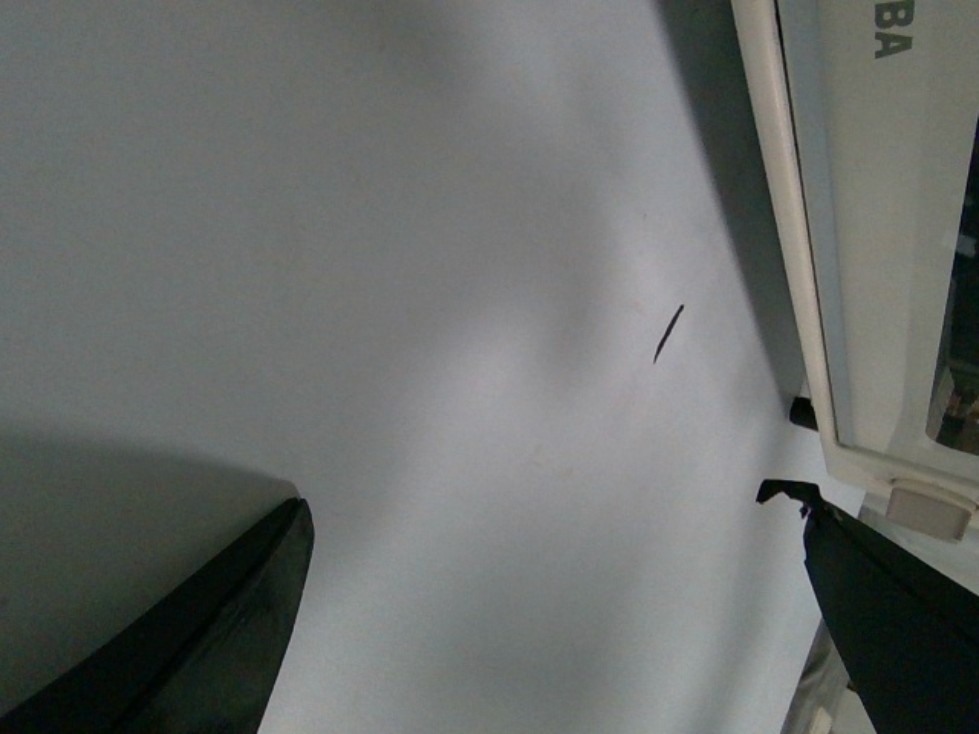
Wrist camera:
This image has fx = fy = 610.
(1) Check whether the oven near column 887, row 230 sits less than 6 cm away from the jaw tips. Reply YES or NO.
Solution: NO
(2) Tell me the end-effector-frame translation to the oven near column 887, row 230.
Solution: right: 9.2 cm, then up: 2.5 cm, then forward: 7.3 cm
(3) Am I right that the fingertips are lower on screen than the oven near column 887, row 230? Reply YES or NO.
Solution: YES
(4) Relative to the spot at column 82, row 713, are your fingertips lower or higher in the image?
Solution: higher
